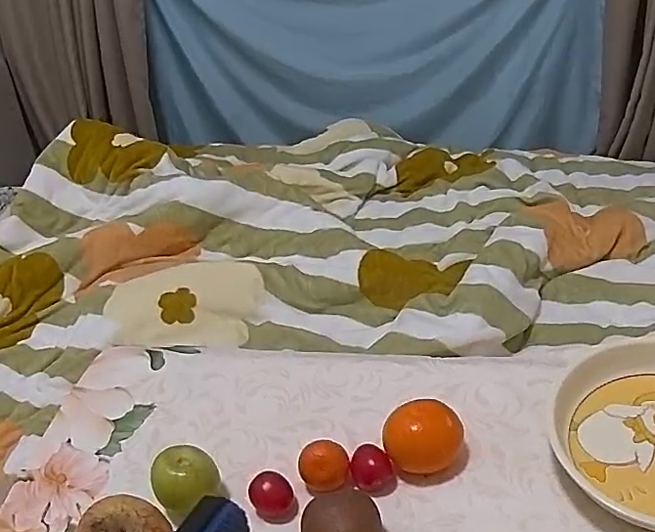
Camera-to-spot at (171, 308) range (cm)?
~95.2 centimetres

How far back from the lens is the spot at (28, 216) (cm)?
~121.3 centimetres

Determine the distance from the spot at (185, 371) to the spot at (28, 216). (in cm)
~86.7 centimetres

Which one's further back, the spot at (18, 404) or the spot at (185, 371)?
the spot at (18, 404)

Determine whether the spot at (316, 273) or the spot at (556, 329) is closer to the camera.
the spot at (556, 329)

